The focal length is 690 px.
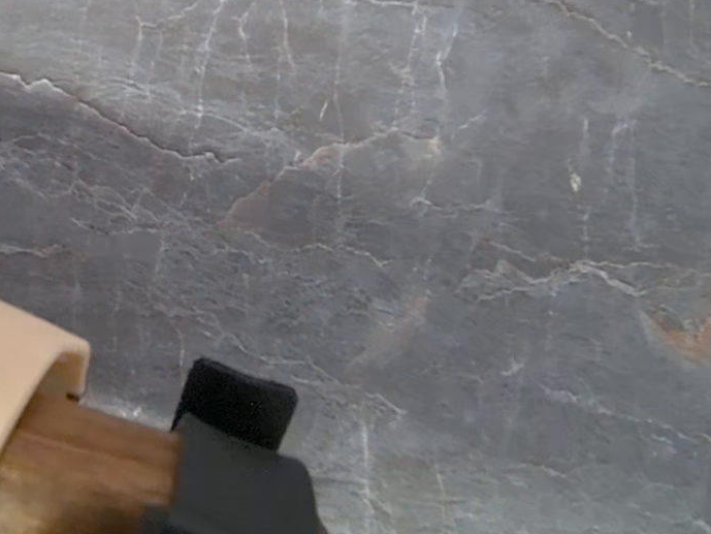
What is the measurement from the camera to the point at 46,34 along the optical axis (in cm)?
17.4

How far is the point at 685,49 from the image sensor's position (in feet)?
0.709

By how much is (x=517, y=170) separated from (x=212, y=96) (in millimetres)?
84

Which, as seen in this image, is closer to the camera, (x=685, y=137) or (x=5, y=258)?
(x=5, y=258)

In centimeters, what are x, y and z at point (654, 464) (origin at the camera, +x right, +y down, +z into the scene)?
(7.3, 4.7, 20.6)

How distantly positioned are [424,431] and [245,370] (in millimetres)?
49

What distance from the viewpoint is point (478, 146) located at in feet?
0.658

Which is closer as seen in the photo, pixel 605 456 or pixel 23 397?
pixel 23 397

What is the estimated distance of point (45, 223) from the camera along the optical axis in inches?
6.75

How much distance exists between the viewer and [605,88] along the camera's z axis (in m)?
0.210

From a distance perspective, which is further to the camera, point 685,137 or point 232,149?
point 685,137

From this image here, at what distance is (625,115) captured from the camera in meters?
0.211

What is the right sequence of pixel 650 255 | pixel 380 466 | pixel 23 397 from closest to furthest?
pixel 23 397 → pixel 380 466 → pixel 650 255

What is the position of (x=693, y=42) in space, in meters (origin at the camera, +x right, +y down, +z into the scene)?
(0.087, -0.057, 0.217)

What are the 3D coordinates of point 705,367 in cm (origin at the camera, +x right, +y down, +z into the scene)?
(8.6, 2.4, 21.1)

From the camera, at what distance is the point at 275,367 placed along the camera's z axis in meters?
0.184

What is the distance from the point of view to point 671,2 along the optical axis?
21.6cm

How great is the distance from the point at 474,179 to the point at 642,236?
0.046 metres

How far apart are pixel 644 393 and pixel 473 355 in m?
0.045

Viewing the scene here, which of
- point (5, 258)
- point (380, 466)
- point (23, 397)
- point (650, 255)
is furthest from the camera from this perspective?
point (650, 255)

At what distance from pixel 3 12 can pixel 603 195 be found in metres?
0.169

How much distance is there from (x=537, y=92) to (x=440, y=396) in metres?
0.081

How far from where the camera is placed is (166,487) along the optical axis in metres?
0.091
